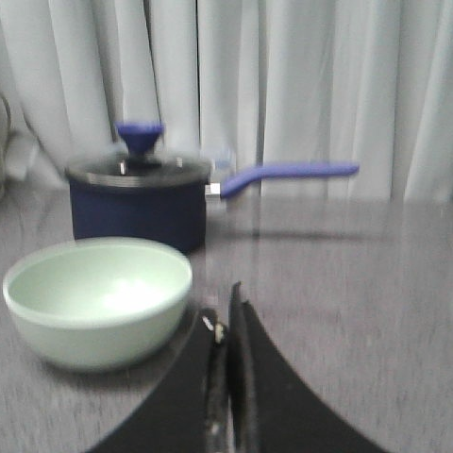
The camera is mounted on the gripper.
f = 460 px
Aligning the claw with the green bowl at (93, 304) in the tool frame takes 4.4 inches left and 5.5 inches down.
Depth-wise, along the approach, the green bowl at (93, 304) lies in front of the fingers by 9.8 inches.
